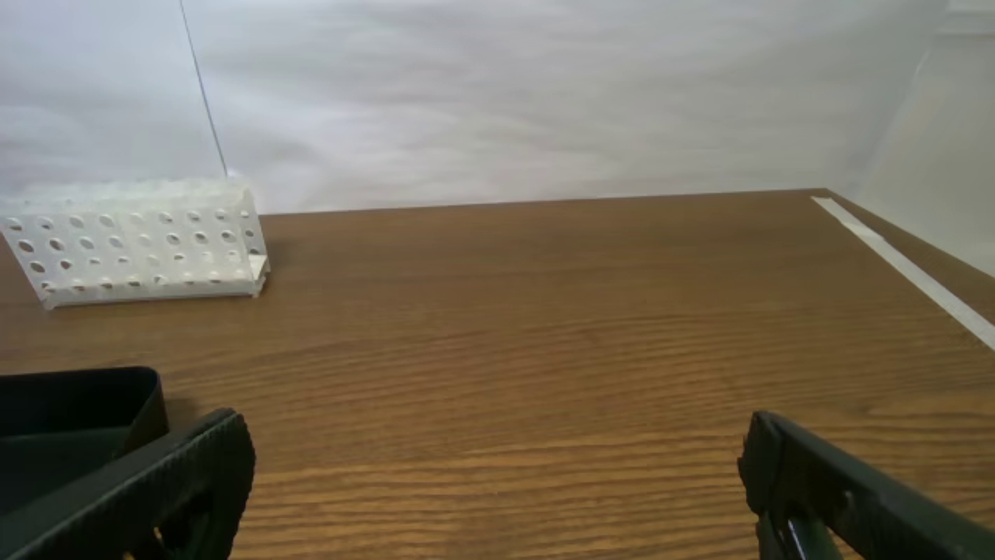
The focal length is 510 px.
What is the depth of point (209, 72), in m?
0.518
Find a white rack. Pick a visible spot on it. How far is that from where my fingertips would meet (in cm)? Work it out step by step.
Where the fingertips would meet: pixel (496, 441), depth ~ 9.9 cm
White rack: pixel (150, 240), depth ~ 41.6 cm
Ahead = object depth - fingertip depth = 41.6 - 9.9 = 31.7 cm
Right of the fingertips ~ -28.4 cm
Down from the fingertips ~ -6.7 cm
Straight-line distance = sqrt(ahead**2 + right**2 + down**2) = sqrt(31.7**2 + (-28.4)**2 + (-6.7)**2) = 43.1 cm
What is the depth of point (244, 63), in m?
0.519
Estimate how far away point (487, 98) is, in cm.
57.3
